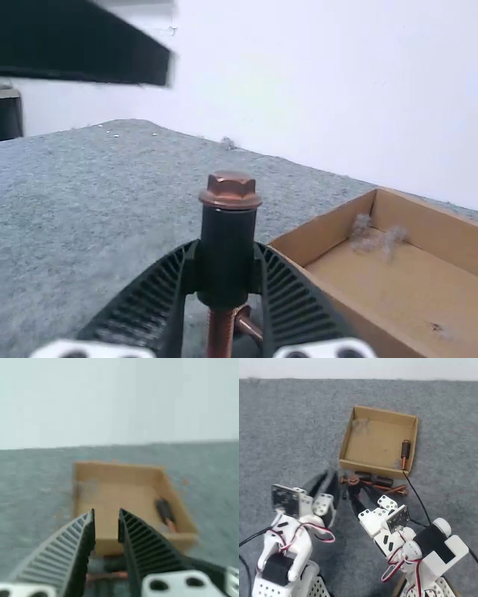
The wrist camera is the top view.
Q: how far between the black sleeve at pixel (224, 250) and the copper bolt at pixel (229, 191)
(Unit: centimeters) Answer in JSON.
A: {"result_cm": 2.0}
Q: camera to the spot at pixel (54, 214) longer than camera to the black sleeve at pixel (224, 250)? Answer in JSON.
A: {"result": true}
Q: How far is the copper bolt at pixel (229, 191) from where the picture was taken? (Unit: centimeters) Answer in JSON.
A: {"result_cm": 11.2}
